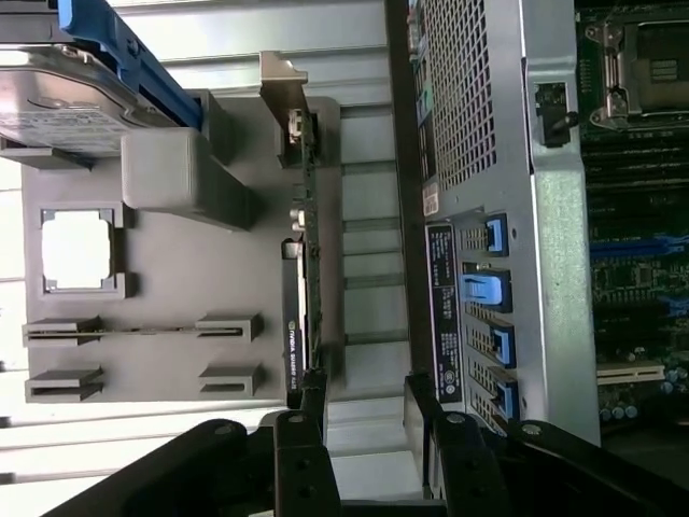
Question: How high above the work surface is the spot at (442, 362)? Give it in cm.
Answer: ~1.8cm.

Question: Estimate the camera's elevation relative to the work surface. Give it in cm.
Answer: ~29.6cm.

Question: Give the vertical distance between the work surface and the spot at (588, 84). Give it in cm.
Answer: ~2.7cm.

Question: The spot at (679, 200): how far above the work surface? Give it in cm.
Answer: ~2.7cm.

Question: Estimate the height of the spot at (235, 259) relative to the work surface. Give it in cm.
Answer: ~0.0cm.

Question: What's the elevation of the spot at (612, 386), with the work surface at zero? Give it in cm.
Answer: ~2.8cm.

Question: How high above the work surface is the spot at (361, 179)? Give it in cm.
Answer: ~0.0cm.

